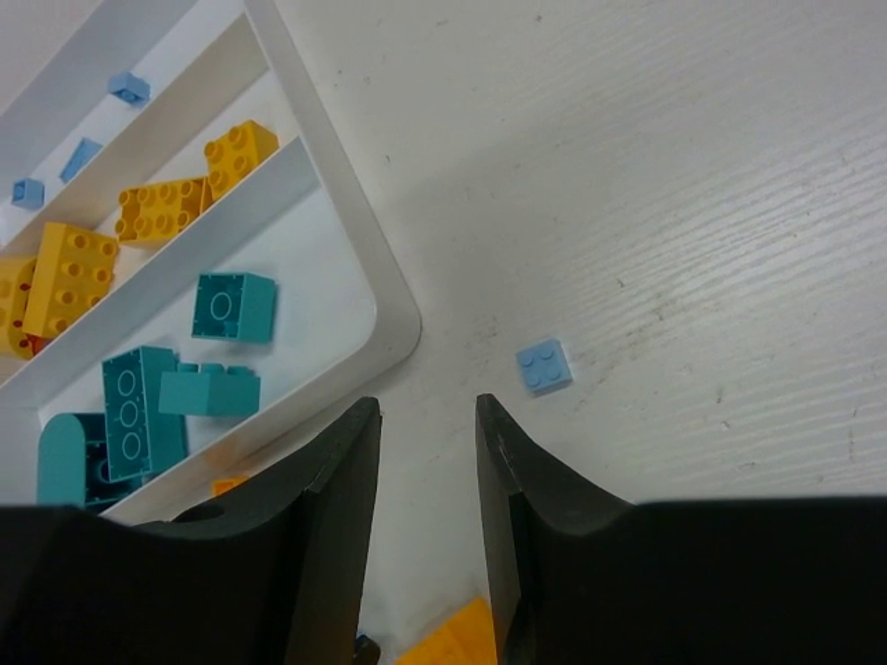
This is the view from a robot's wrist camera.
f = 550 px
Sweeping the tiny light blue brick @ (543, 366) closer to the light blue lego @ (146, 437): fingers go on which side of the tiny light blue brick @ (543, 366), left or right, in the camera view?

Right.

Would denying that the light blue lego @ (146, 437) is to the left of the tiny light blue brick @ (543, 366) be a mistake?

Yes.

